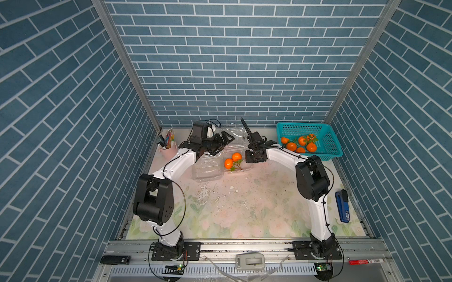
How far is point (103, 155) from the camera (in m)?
0.744
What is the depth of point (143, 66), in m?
0.923
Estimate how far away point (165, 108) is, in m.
1.140
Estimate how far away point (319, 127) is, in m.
1.138
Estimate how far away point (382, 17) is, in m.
0.750
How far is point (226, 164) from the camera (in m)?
0.981
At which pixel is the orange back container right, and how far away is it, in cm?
(311, 147), 107.6 cm
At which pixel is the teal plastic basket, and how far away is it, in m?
(328, 148), 1.084 m
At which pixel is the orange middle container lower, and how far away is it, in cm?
(311, 136), 110.3 cm
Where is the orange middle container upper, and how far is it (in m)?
(301, 139), 1.098 m
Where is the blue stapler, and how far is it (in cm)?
(341, 196), 87.5 cm
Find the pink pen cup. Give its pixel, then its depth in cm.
(166, 153), 100.9 cm
